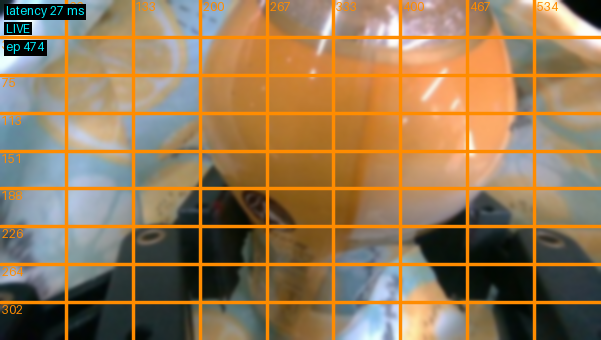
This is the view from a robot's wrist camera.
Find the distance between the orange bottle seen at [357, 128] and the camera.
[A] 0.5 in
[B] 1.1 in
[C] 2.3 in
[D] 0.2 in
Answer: C
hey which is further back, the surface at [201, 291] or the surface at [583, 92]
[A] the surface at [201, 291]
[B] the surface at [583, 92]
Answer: B
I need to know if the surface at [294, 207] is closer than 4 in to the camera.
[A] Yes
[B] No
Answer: A
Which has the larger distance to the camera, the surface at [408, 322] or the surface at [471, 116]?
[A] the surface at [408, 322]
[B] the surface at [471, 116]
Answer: A
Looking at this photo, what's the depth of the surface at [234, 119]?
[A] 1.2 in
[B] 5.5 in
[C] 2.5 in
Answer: C
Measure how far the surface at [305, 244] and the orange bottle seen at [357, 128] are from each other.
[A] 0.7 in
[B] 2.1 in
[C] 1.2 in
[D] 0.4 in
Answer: C
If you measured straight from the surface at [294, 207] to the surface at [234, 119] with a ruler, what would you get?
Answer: 0.9 in
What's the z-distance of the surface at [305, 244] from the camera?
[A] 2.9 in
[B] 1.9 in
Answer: A
